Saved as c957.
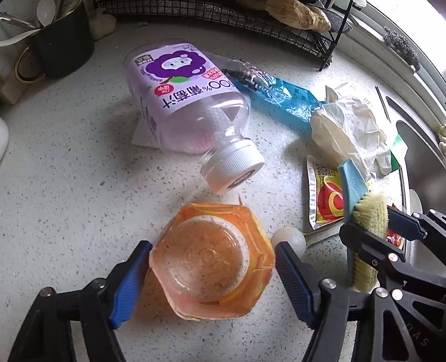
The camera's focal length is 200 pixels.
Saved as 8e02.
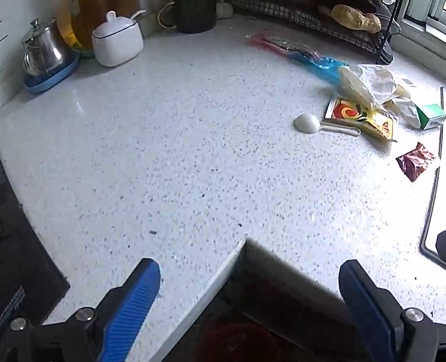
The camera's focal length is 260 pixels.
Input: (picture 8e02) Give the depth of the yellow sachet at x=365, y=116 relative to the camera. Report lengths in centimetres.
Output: about 28.7 centimeters
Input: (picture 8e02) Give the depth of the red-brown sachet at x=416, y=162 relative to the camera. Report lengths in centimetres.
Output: about 25.2 centimeters
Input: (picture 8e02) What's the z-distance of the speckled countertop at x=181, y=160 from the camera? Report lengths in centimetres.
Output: about 26.8 centimeters
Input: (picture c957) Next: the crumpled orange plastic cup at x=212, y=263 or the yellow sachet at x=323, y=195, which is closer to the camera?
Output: the crumpled orange plastic cup
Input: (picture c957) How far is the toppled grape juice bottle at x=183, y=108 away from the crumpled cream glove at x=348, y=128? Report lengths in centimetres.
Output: about 14.5 centimeters
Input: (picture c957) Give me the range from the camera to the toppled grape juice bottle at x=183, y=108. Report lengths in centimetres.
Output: about 10.9 centimeters
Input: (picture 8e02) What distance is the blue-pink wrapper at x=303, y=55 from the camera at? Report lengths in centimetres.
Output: about 36.8 centimeters
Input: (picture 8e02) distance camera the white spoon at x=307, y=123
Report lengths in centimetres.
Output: about 28.4 centimeters
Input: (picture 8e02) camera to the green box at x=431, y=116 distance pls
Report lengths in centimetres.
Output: about 27.4 centimeters
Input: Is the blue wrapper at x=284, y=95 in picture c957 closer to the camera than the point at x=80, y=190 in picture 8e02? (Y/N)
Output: Y
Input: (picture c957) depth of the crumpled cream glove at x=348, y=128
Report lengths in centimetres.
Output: about 15.3 centimeters
